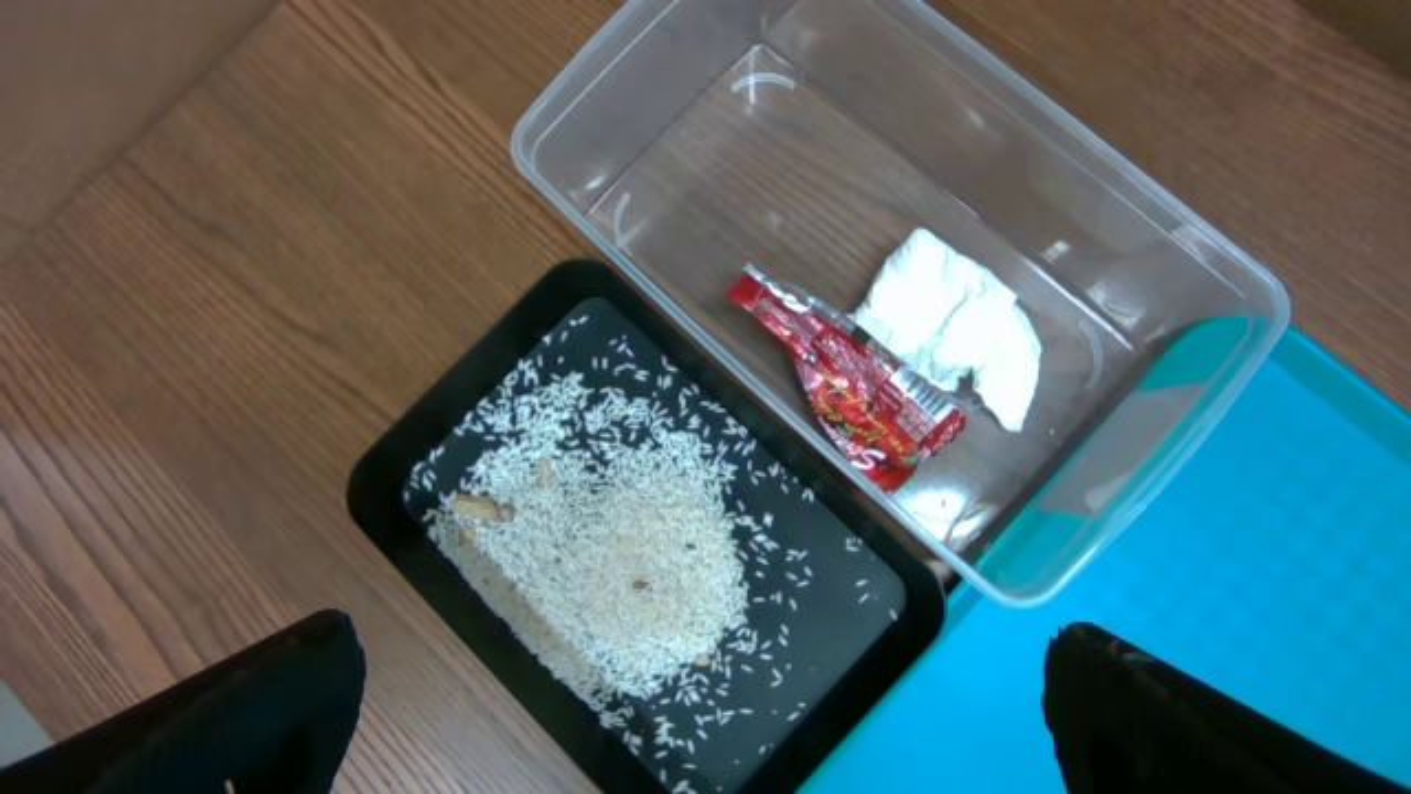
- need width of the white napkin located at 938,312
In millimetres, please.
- Approx. 62 mm.
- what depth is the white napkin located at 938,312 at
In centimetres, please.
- Approx. 37.2 cm.
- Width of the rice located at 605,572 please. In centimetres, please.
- Approx. 19.0 cm.
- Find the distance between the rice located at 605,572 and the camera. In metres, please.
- Approx. 0.396 m.
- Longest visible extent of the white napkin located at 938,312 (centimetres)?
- Approx. 9.7 cm.
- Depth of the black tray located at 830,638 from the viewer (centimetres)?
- Approx. 38.4 cm.
